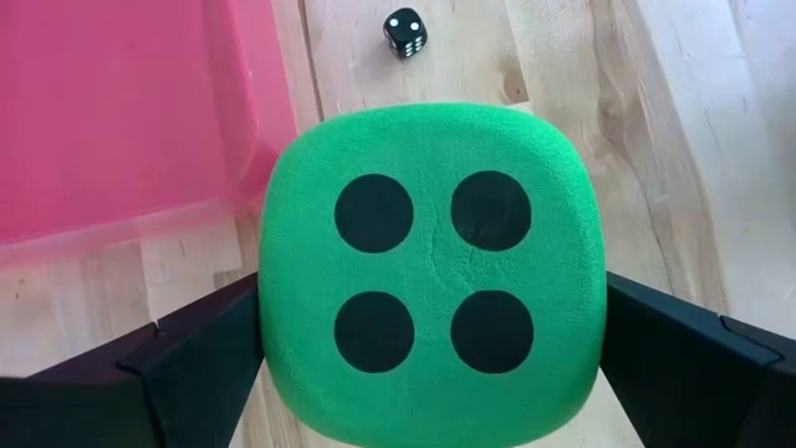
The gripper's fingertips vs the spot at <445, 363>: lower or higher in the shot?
higher
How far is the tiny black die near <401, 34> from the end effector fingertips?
approx. 0.107 metres
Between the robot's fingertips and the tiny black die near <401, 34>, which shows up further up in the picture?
the tiny black die near <401, 34>
